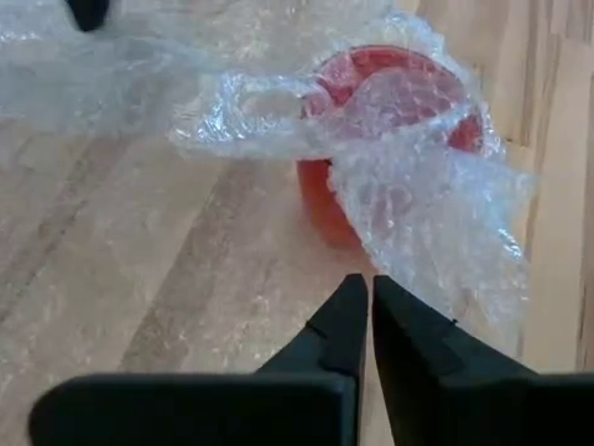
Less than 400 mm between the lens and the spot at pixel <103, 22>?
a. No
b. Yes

b. Yes

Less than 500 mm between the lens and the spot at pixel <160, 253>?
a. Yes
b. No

a. Yes

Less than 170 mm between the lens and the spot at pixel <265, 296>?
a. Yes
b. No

b. No

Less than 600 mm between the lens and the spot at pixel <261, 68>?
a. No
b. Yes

b. Yes

